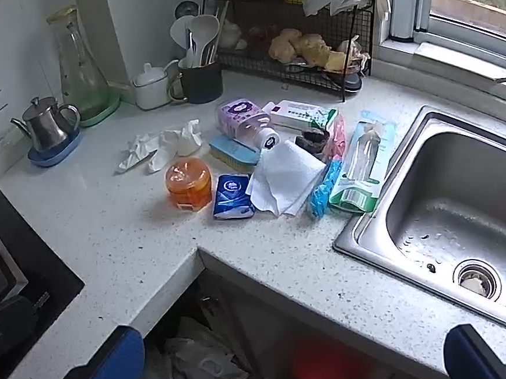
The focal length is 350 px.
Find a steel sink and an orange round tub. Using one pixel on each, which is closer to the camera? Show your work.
Steel sink: at (491, 212), depth ~ 66.9 cm
Orange round tub: at (188, 183), depth ~ 45.2 cm
Compare the depths: 45.2 < 66.9
Closer to the camera: orange round tub
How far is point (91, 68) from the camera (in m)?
0.60
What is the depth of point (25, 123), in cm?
55.9
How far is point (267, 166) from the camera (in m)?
0.47
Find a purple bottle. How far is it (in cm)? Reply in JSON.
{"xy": [243, 119], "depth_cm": 54.7}
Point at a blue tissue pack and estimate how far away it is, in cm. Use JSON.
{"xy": [233, 196], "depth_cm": 47.7}
